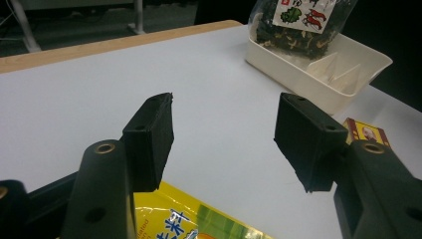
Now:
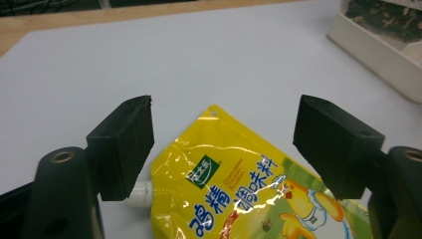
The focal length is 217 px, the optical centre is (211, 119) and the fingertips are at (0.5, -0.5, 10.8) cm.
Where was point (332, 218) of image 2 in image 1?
out of view
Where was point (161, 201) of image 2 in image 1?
out of view
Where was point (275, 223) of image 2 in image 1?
out of view
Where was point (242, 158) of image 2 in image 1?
[147, 220]
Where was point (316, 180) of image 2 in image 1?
[235, 224]
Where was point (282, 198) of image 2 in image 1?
out of view
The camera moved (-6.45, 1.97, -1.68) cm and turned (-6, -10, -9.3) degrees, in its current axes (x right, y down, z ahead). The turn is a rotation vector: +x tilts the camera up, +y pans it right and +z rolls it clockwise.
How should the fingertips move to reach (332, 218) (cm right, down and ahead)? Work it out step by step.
Same point in image 1: out of view, so can't triangulate
Depth by eye ≈ 19.2 cm
Right of the camera ≈ 10.9 cm
Down from the camera ≈ 8.9 cm
Offset = (right, down, depth) − fingertips = (10.9, 8.9, 19.2) − (0.5, -0.5, 10.8) = (10.4, 9.4, 8.4) cm
Between the fingers? no
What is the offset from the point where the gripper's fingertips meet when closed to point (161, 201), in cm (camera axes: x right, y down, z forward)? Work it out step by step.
Same point in image 1: out of view, so can't triangulate
Depth by eye ≈ 18.0 cm
Right of the camera = (x − centre x) × depth / focal length = (161 − 211) × 18.0 / 217 = -4.1 cm
Down from the camera = (y − centre y) × depth / focal length = (201 − 119) × 18.0 / 217 = 6.8 cm
Offset = (right, down, depth) − fingertips = (-4.1, 6.8, 18.0) − (0.5, -0.5, 10.8) = (-4.6, 7.3, 7.2) cm
Between the fingers? no
